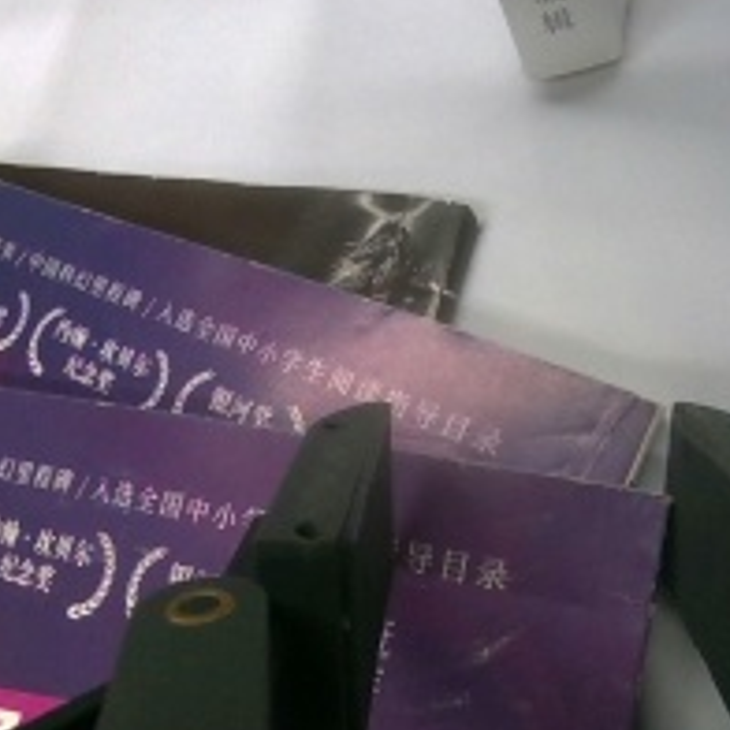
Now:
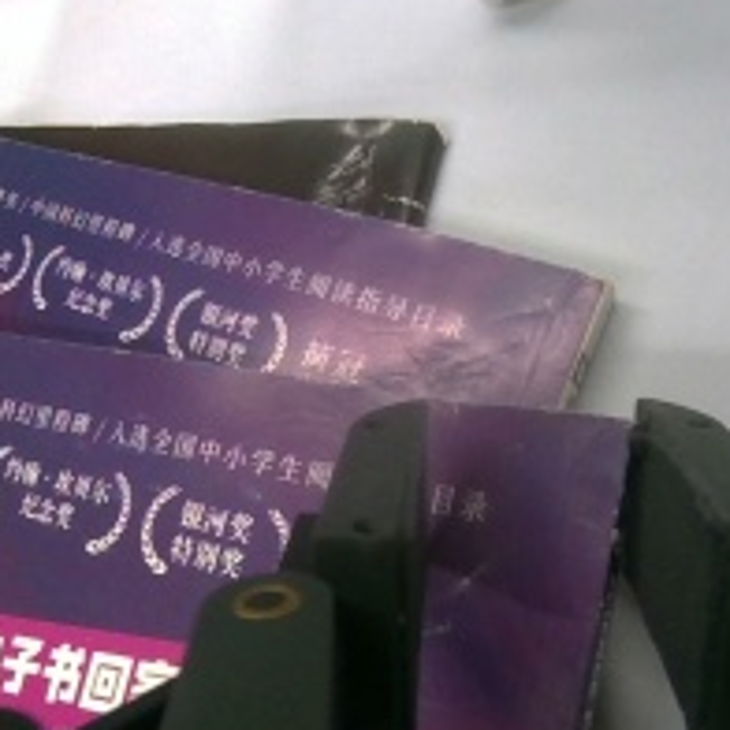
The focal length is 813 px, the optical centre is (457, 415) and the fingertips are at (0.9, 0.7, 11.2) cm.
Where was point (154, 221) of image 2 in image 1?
[162, 290]
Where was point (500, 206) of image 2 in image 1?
[540, 305]
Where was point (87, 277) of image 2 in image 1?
[88, 344]
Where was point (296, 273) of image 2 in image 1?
[315, 364]
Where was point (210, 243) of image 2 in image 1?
[222, 321]
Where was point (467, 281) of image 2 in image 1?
[504, 390]
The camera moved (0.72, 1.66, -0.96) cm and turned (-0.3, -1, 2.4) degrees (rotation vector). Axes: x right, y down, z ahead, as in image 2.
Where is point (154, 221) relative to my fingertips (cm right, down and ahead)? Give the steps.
In image 1: (162, 290)
Lens distortion: small
With the camera's turn undone = (162, 290) rotated by (0.3, 1, -2.4) degrees = (173, 299)
Parallax in y = 299 - 221 = 78 px
Pixels from centre = 299 - 415 = -116 px
Depth = (focal length * move down - pixels from centre * move ahead) / parallax = (813 * 1.66 - (-116) * (-0.96)) / 78 = (1349.58 - 111.36) / 78 = 1238.22 / 78 = 15.9 cm
Right of the camera = (x - centre x) * depth / focal length = (154 - 457) * 15.9 / 813 = -5.9 cm
Down from the camera = (y - centre y) * depth / focal length = (221 - 415) * 15.9 / 813 = -3.8 cm
From the fingertips = (right, down, depth) - fingertips = (-5.9, -3.8, 15.9) - (0.9, 0.7, 11.2) = (-6.8, -4.5, 4.7) cm
Between the fingers? no
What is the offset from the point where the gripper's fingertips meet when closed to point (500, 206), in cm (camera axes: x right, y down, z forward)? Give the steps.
In image 1: (540, 305)
Lens distortion: small
With the camera's turn undone = (540, 305) rotated by (0.3, 1, -2.4) degrees = (550, 297)
Parallax in y = 297 - 206 = 91 px
Pixels from centre = 297 - 415 = -118 px
Depth = (focal length * move down - pixels from centre * move ahead) / parallax = (813 * 1.66 - (-118) * (-0.96)) / 91 = (1349.58 - 113.28) / 91 = 1236.3 / 91 = 13.6 cm
Right of the camera = (x - centre x) * depth / focal length = (500 - 457) * 13.6 / 813 = 0.7 cm
Down from the camera = (y - centre y) * depth / focal length = (206 - 415) * 13.6 / 813 = -3.5 cm
From the fingertips = (right, down, depth) - fingertips = (0.7, -3.5, 13.6) - (0.9, 0.7, 11.2) = (-0.2, -4.2, 2.4) cm
Between the fingers? no
